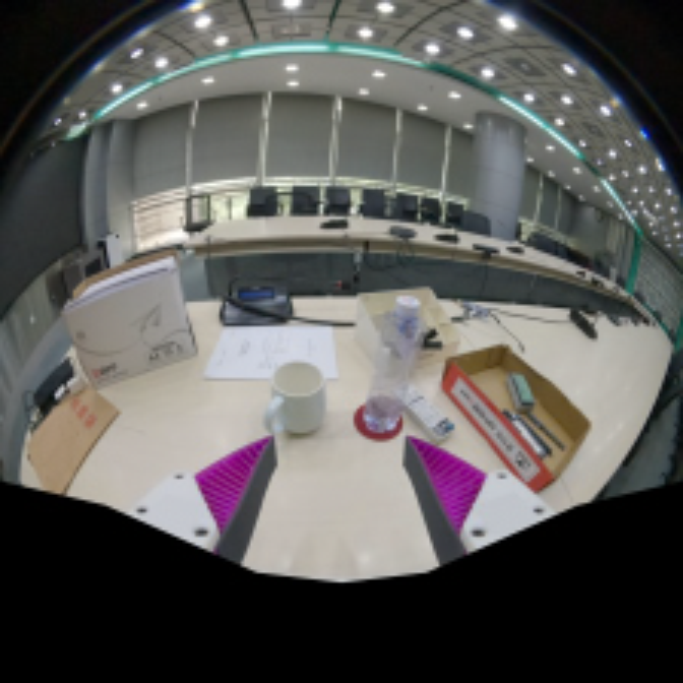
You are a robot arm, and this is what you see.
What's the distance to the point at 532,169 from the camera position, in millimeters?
About 4807 millimeters.
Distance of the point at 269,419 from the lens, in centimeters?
About 36 centimeters.
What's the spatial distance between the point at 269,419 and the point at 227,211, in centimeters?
About 501 centimeters.
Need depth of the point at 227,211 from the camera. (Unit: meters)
About 4.20 meters.
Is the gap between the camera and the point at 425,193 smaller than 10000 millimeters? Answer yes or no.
Yes.
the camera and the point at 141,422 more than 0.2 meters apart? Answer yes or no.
Yes.
